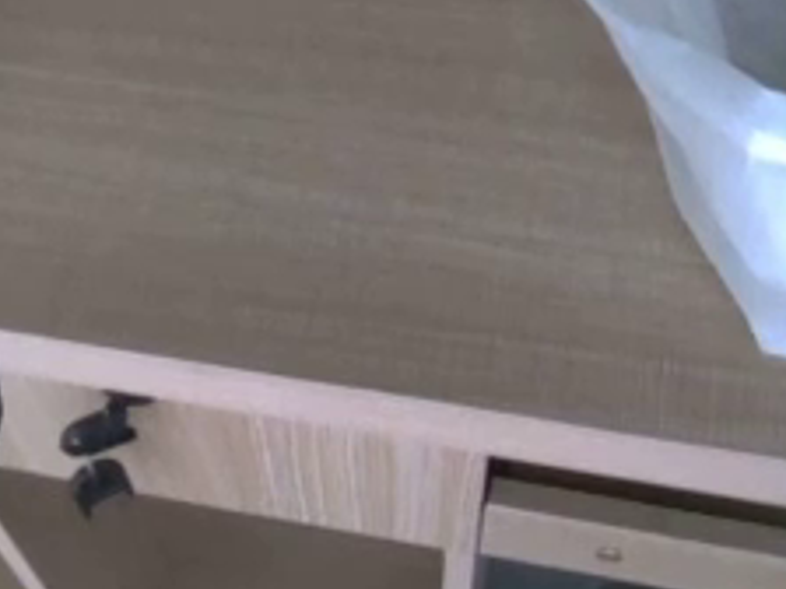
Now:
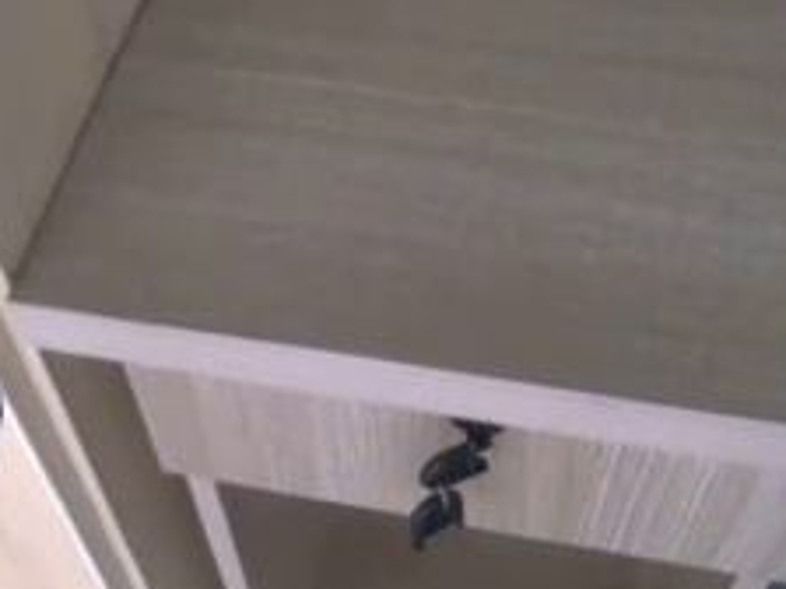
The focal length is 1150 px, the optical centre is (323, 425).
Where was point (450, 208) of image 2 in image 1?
[94, 185]
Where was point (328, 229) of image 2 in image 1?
out of view
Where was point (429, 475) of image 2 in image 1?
[73, 442]
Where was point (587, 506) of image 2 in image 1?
[261, 477]
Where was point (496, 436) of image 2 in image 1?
[144, 407]
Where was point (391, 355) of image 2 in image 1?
[7, 324]
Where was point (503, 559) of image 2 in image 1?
[342, 545]
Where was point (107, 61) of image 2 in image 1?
out of view
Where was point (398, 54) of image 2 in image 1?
[78, 40]
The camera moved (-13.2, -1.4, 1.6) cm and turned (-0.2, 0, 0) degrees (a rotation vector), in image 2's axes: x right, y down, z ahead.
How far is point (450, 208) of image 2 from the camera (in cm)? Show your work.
In image 1: (94, 185)
Lens distortion: small
With the camera's turn undone = (94, 185) rotated by (0.2, 0, 0) degrees = (94, 181)
Parallax in x = 94 − 450 = -356 px
Pixels from centre = 94 − 323 = -229 px
Depth = (focal length × move right − pixels from centre × move ahead) ÷ parallax = (1150 × (-13.2) − (-229) × 1.6) ÷ (-356) = (-15180 − (-366.4)) ÷ (-356) = -14813.6 ÷ (-356) = 41.6 cm
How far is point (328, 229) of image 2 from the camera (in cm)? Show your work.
In image 1: out of view, so can't triangulate
Depth ≈ 41.0 cm
